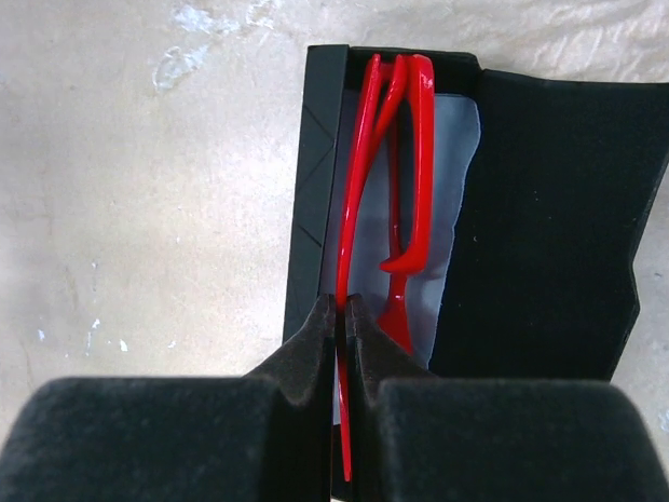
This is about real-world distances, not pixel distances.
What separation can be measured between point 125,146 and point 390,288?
14.5cm

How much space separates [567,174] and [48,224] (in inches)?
10.19

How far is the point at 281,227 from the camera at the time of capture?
0.181 meters

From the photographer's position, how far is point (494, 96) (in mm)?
138

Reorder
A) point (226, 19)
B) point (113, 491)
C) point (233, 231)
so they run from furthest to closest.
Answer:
point (233, 231) > point (226, 19) > point (113, 491)

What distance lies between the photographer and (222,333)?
0.209 meters

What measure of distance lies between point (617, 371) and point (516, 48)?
11.4 centimetres

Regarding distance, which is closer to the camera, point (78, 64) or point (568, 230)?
point (568, 230)

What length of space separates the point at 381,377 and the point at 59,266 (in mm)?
237

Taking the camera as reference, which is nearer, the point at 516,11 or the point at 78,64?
the point at 516,11

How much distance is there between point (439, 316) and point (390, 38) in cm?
10.3

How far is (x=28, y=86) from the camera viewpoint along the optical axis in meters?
0.219

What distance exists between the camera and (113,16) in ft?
0.619

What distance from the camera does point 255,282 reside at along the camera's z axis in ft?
0.636

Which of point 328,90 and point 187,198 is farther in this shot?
point 187,198

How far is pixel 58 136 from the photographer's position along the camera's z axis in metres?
0.220

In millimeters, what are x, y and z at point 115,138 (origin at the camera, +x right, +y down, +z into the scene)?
(-105, -54, 205)

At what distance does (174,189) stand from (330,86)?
0.104 meters

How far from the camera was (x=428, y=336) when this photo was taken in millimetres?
167

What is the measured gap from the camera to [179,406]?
3.3 cm

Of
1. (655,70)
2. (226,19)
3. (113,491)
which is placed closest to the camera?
(113,491)

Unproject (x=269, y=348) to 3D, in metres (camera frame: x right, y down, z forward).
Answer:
(-0.031, 0.046, 0.200)

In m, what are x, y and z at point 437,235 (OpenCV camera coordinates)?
(0.038, -0.006, 0.156)
